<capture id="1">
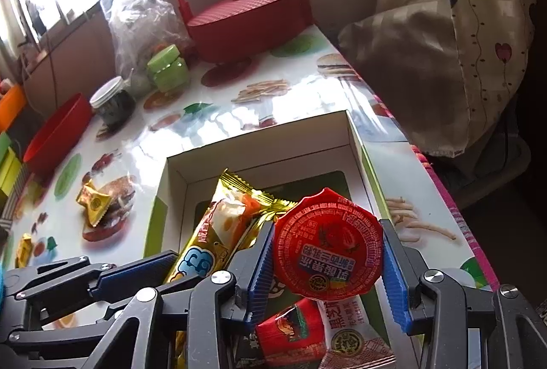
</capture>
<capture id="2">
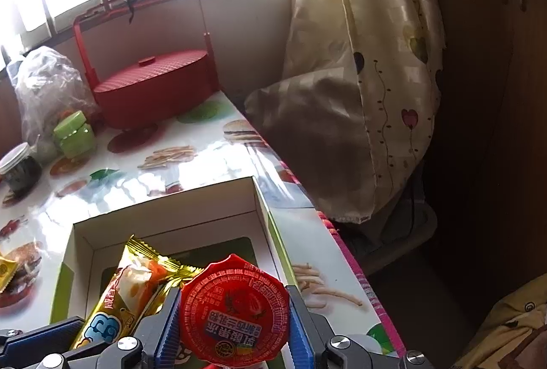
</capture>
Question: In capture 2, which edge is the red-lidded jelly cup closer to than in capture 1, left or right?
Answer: Left.

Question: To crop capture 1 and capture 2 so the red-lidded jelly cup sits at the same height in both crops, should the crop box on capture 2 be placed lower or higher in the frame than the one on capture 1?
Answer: Lower.

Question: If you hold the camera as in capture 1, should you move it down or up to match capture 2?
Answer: Up.

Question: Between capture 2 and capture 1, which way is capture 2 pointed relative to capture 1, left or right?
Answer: Right.

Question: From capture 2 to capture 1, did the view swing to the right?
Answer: No.

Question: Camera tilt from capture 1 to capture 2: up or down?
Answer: Up.

